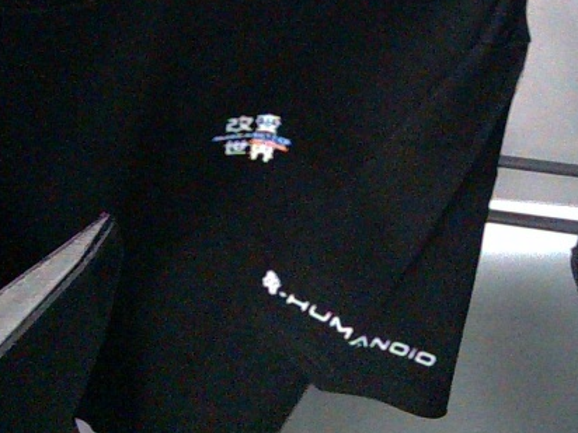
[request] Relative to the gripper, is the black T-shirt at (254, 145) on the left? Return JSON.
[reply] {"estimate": true}
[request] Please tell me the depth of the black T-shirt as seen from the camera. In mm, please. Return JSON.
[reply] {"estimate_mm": 295}
